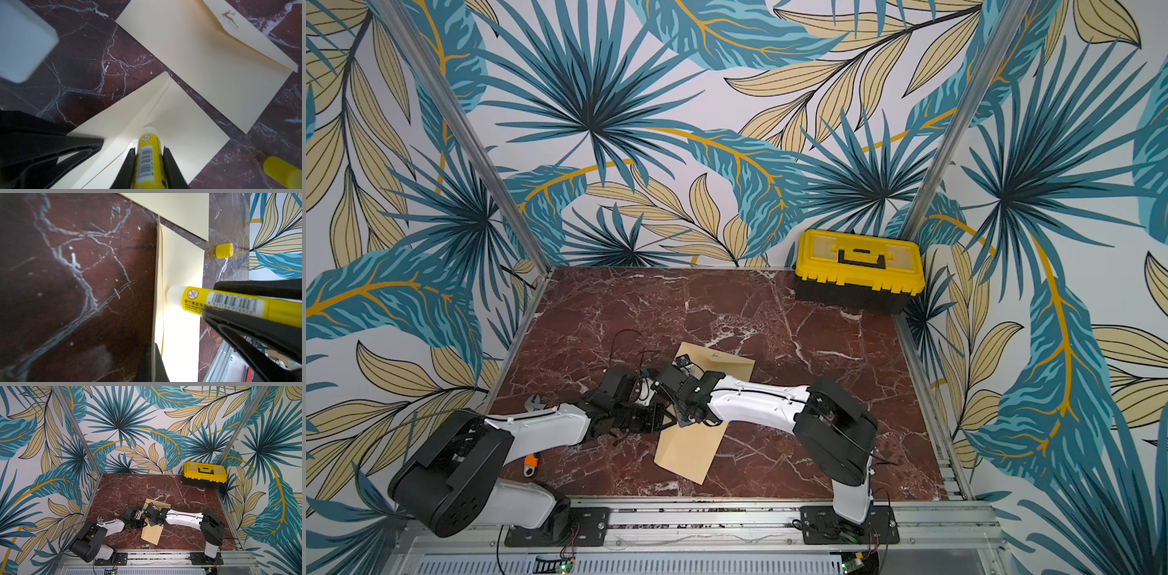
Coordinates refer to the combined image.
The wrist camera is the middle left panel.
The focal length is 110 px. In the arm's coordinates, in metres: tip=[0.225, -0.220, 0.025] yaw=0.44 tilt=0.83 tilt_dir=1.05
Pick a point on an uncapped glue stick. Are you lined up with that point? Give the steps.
Uncapped glue stick: at (228, 301)
Spot straight below the gripper: (142, 341)
Error right in the image ≈ 0.033 m
Error up in the image ≈ 0.041 m
Image right, in the arm's axes = (cos(yaw), sin(yaw)) = (cos(0.44), sin(0.44)) = (0.905, 0.426)
Image up, in the arm's axes = (-sin(yaw), cos(yaw)) = (-0.426, 0.905)
Move = error right × image right + error up × image up = 0.033 × (0.905, 0.426) + 0.041 × (-0.426, 0.905) = (0.012, 0.051) m
New position = tip + move = (0.225, -0.220) + (0.012, 0.051) = (0.237, -0.169) m
Distance to move = √(0.012² + 0.051²) = 0.052 m
Lined up (within 0.02 m)? 0.052 ≥ 0.02, so no
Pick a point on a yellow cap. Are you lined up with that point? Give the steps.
Yellow cap: at (224, 250)
Spot straight below the gripper: (142, 341)
Error right in the image ≈ 0.186 m
Error up in the image ≈ 0.114 m
Image right, in the arm's axes = (cos(yaw), sin(yaw)) = (cos(0.44), sin(0.44)) = (0.905, 0.426)
Image up, in the arm's axes = (-sin(yaw), cos(yaw)) = (-0.426, 0.905)
Move = error right × image right + error up × image up = 0.186 × (0.905, 0.426) + 0.114 × (-0.426, 0.905) = (0.120, 0.182) m
New position = tip + move = (0.225, -0.220) + (0.120, 0.182) = (0.345, -0.038) m
Distance to move = √(0.120² + 0.182²) = 0.218 m
Lined up (within 0.02 m)? 0.218 ≥ 0.02, so no
